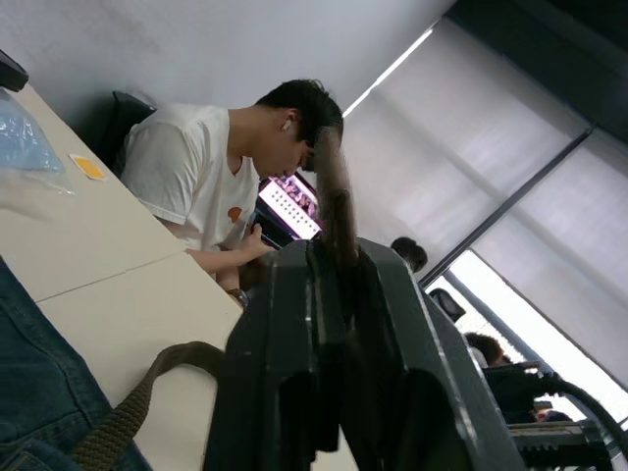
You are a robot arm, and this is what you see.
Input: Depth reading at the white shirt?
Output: approximately 818 mm
